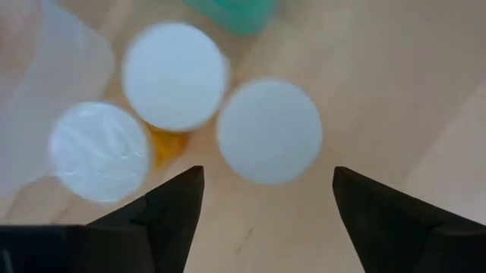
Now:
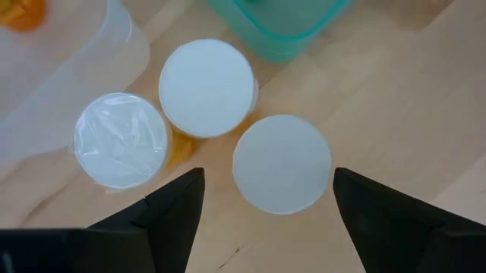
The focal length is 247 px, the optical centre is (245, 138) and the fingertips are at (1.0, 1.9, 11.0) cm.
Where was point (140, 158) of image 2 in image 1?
[124, 166]
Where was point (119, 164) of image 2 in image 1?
[105, 178]
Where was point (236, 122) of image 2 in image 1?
[214, 107]
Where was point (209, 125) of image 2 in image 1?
[186, 117]
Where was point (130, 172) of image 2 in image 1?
[118, 183]
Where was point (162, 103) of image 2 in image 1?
[132, 103]
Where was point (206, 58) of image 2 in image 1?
[165, 46]
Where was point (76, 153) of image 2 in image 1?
[59, 175]
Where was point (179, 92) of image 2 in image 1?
[146, 88]
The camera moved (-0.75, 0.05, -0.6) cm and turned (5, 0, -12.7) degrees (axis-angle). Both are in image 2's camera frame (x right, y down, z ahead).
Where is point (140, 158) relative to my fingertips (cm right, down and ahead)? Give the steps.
In image 1: (124, 166)
Lens distortion: small
Without the rotation = (124, 166) rotated by (-5, 0, 12.7) degrees = (117, 160)
Shift in x = 117 - 140 = -23 px
Pixels from centre = 117 - 245 = -128 px
Depth = (focal length * move right - pixels from centre * move ahead) / shift = (247 * (-0.75) - (-128) * (-0.6)) / (-23) = (-185.25 - 76.8) / (-23) = -262.05 / (-23) = 11.4 cm
Right of the camera = (x - centre x) * depth / focal length = (140 - 245) * 11.4 / 247 = -4.8 cm
Down from the camera = (y - centre y) * depth / focal length = (158 - 138) * 11.4 / 247 = 0.9 cm
From the fingertips = (right, down, depth) - fingertips = (-4.8, 0.9, 11.4) - (1.0, 1.9, 11.0) = (-5.8, -1.0, 0.4) cm
Between the fingers? no
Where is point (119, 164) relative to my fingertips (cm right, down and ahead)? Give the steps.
In image 1: (105, 178)
Lens distortion: small
Without the rotation = (105, 178) rotated by (-5, 0, 12.7) degrees = (95, 168)
Shift in x = 95 - 119 = -24 px
Pixels from centre = 95 - 245 = -150 px
Depth = (focal length * move right - pixels from centre * move ahead) / shift = (247 * (-0.75) - (-150) * (-0.6)) / (-24) = (-185.25 - 90) / (-24) = -275.25 / (-24) = 11.5 cm
Right of the camera = (x - centre x) * depth / focal length = (119 - 245) * 11.5 / 247 = -5.9 cm
Down from the camera = (y - centre y) * depth / focal length = (164 - 138) * 11.5 / 247 = 1.2 cm
From the fingertips = (right, down, depth) - fingertips = (-5.9, 1.2, 11.5) - (1.0, 1.9, 11.0) = (-6.9, -0.7, 0.5) cm
Between the fingers? no
